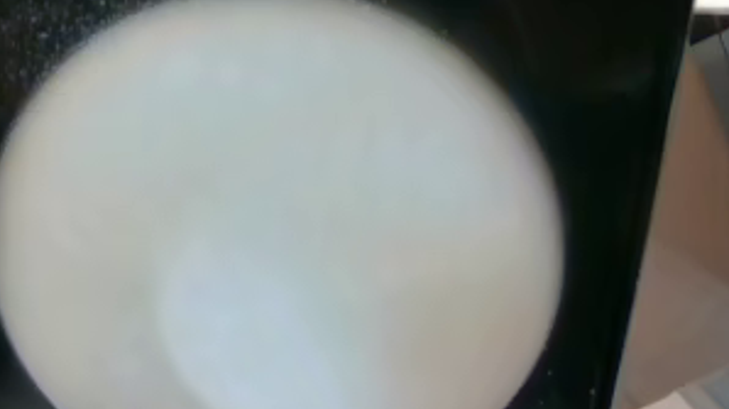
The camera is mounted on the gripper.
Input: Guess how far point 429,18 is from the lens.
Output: That's 7.5 centimetres.
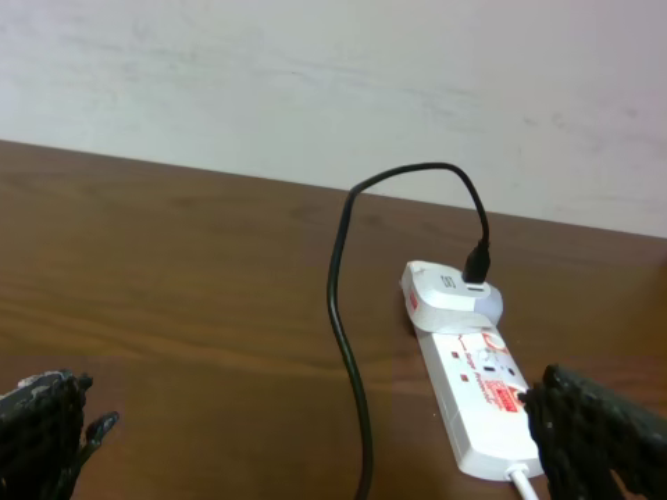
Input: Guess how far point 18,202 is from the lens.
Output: That's 45.9 centimetres.
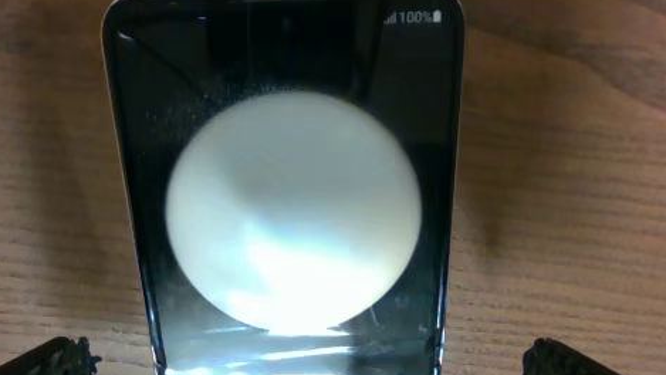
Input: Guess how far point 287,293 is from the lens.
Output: That's 10.1 centimetres.
